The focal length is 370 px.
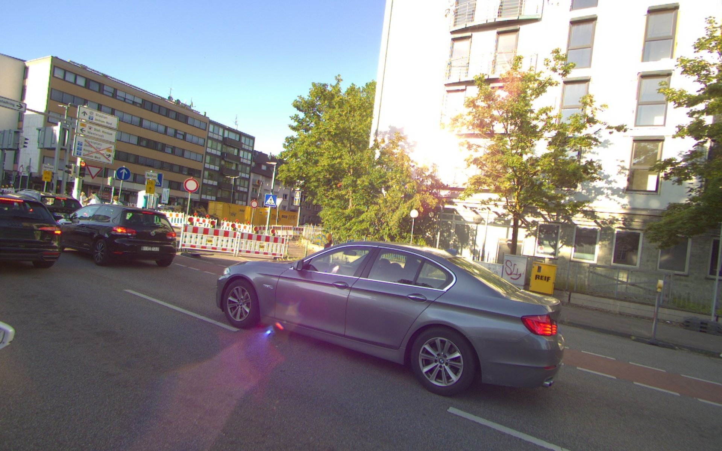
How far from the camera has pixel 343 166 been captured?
72.3 ft

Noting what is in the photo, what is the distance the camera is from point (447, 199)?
794 inches

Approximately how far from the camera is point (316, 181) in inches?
930

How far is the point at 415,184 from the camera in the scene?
1824cm

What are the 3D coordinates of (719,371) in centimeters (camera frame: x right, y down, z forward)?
(656, 240, 681)

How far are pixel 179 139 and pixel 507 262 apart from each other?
64.6 meters

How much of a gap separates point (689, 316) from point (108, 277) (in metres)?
15.3

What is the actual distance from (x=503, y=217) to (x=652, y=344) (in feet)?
35.3

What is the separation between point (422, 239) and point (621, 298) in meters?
8.03

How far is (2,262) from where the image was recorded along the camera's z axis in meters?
6.59

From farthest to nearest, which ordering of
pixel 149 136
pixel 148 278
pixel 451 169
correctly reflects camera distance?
pixel 149 136 > pixel 451 169 > pixel 148 278

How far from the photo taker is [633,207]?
1627 centimetres

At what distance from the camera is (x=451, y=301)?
151 inches

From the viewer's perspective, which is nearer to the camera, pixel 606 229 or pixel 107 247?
pixel 107 247

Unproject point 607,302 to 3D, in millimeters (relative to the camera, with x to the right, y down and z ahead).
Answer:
(7930, 2092, 12028)

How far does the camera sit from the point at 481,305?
3716 millimetres

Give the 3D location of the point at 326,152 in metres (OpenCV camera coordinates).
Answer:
(-2.18, -4.83, 22.27)

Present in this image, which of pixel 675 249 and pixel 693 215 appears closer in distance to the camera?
pixel 693 215

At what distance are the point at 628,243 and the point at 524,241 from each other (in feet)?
13.9

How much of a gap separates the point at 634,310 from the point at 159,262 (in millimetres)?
14262

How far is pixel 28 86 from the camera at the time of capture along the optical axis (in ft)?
164

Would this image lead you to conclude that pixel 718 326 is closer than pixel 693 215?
Yes

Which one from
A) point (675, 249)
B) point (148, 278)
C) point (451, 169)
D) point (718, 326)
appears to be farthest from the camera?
point (451, 169)
